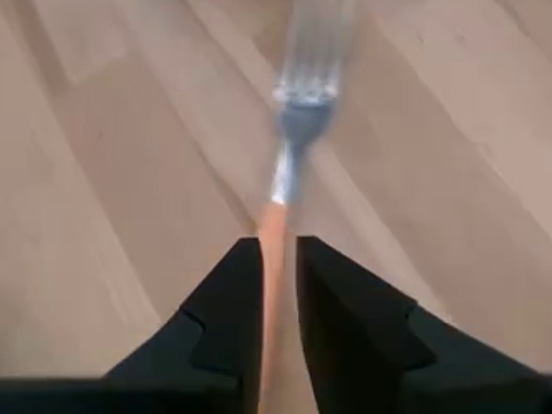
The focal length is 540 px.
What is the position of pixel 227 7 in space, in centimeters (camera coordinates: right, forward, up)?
(-2.3, 25.0, 9.5)

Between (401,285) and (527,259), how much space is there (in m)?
0.049

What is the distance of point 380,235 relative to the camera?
0.221m

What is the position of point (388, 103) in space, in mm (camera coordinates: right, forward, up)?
(48, 233, 45)

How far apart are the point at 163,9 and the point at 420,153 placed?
13.8cm

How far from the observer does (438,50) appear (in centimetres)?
23.7

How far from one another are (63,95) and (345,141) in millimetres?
134

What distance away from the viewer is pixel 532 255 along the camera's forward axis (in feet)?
0.708

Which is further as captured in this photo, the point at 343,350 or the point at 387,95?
the point at 387,95

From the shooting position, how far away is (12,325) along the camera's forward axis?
0.223 meters

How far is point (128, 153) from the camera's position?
237 mm

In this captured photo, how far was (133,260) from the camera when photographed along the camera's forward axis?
0.741ft

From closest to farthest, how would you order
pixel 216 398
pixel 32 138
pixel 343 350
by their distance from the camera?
pixel 216 398
pixel 343 350
pixel 32 138

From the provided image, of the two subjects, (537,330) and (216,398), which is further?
(537,330)

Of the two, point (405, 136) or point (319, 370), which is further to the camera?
point (405, 136)

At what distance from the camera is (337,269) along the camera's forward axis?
9.1 centimetres

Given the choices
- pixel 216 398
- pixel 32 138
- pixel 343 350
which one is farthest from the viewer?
pixel 32 138

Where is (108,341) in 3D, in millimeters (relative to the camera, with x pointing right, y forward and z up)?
(-69, 219, -55)

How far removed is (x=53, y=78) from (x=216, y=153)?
91 mm

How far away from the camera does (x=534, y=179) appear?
8.73 inches

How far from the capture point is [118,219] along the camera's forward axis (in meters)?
0.231

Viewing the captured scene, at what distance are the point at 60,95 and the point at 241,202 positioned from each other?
4.08 inches
